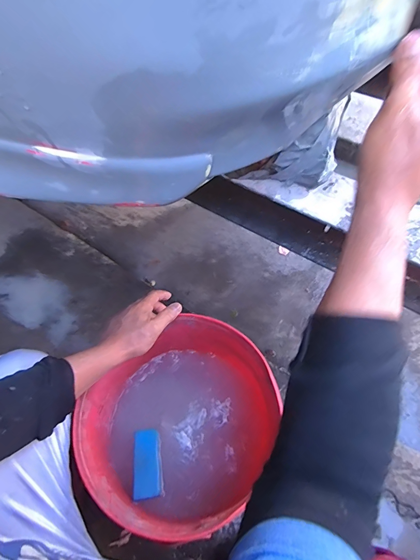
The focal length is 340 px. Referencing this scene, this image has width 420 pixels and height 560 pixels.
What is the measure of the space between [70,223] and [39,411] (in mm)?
1053

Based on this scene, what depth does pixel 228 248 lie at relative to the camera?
1.20 metres

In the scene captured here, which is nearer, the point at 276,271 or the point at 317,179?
the point at 317,179

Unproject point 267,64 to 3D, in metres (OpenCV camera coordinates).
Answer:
(0.034, -0.126, 0.200)

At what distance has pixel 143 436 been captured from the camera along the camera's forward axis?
60.6cm

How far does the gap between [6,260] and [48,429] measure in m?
0.89

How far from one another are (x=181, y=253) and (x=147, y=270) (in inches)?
5.26

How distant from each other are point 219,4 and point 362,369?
0.763ft

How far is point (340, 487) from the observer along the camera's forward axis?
223 millimetres

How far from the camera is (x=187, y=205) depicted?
1326mm

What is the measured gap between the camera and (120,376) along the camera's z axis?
0.63 metres

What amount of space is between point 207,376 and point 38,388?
1.078ft

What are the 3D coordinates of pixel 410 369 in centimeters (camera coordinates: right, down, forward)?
(55.6, 24.9, 94.0)

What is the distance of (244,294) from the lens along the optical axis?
1.14 meters

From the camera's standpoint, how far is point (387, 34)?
0.773 feet

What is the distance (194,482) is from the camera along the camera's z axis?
22.18 inches

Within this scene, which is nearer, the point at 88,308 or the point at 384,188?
the point at 384,188

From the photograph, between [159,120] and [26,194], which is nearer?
[159,120]

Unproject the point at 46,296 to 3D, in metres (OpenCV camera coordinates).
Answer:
(-0.511, 0.051, 1.062)

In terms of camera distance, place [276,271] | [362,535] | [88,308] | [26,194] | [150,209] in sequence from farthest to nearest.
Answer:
[150,209], [276,271], [88,308], [26,194], [362,535]

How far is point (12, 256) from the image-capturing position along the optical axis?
3.763 feet

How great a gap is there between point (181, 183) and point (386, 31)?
0.18 meters

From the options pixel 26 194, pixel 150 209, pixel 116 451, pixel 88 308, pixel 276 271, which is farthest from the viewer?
pixel 150 209
